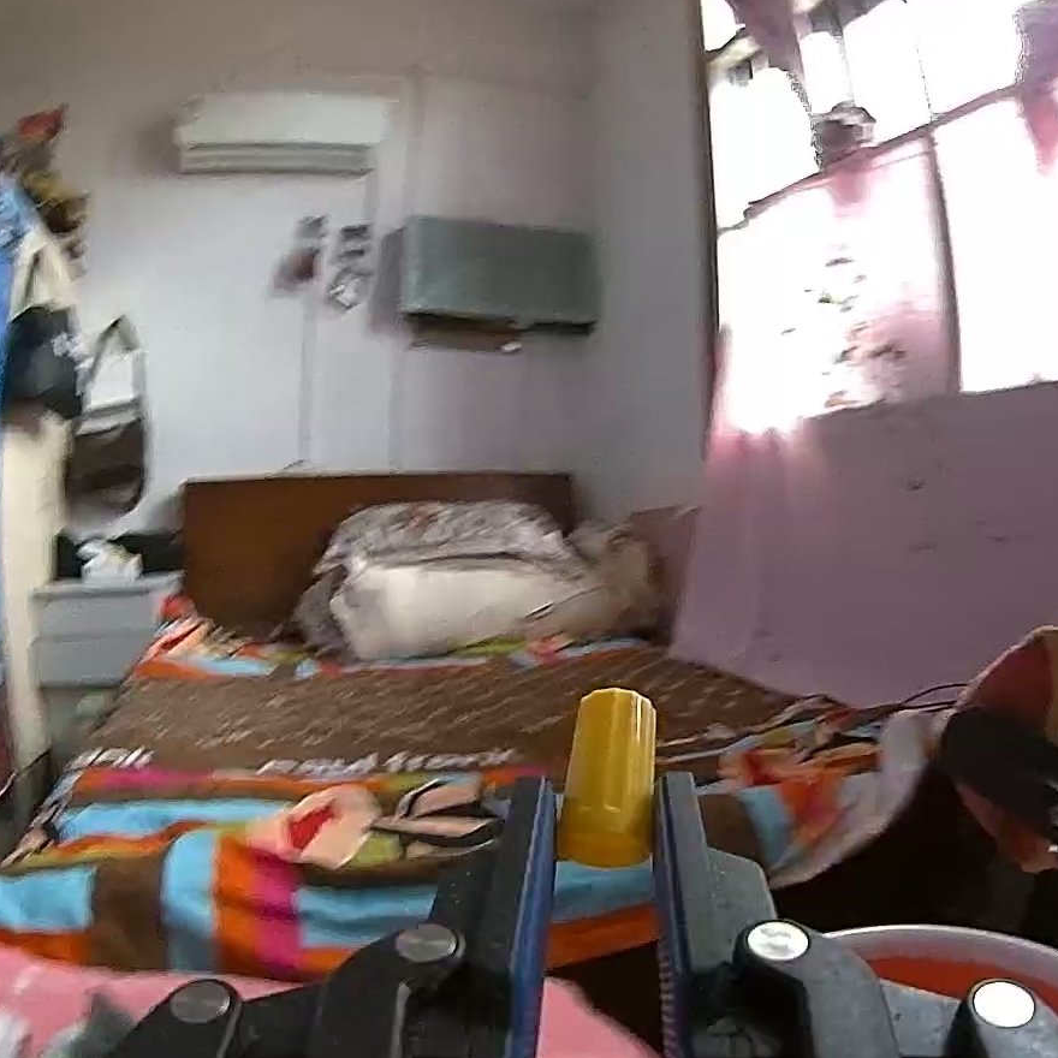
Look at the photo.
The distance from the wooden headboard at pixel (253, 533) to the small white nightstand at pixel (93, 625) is 0.64 metres.
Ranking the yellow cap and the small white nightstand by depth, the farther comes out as the small white nightstand.
